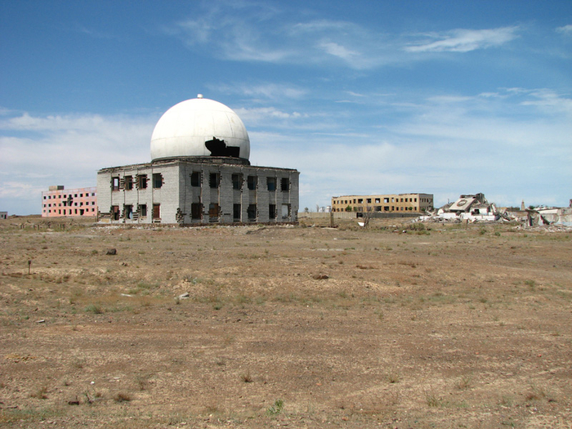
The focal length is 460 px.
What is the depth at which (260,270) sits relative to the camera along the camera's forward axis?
17.0 metres

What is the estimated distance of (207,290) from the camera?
46.9ft

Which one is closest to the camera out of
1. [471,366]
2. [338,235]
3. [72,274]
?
[471,366]

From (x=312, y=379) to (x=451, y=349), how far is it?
10.5 ft

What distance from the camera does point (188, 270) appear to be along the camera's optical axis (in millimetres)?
16875

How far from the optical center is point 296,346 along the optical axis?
879 centimetres

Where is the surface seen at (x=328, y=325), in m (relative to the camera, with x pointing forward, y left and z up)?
(10.52, -0.99, -2.55)

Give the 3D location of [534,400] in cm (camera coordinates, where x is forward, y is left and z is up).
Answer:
(628, -341, -256)

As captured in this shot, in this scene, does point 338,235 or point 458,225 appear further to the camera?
point 458,225

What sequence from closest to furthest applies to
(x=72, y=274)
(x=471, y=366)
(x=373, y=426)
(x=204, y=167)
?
(x=373, y=426)
(x=471, y=366)
(x=72, y=274)
(x=204, y=167)

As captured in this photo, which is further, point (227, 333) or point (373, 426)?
point (227, 333)

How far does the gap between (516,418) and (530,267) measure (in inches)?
646

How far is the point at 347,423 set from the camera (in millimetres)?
5594

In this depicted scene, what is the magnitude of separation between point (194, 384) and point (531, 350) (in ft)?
20.6

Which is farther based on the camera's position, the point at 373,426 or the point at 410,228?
the point at 410,228

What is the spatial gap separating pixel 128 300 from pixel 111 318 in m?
2.25

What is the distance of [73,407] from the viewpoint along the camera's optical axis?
5.95 m

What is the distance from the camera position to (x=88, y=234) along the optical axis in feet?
117

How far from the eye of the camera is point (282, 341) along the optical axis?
909cm

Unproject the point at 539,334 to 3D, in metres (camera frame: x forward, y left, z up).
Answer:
(9.82, -5.44, -2.58)

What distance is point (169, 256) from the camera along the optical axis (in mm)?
20906

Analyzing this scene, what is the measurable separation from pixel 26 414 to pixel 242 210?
40273mm

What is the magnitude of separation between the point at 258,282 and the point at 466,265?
9689 mm
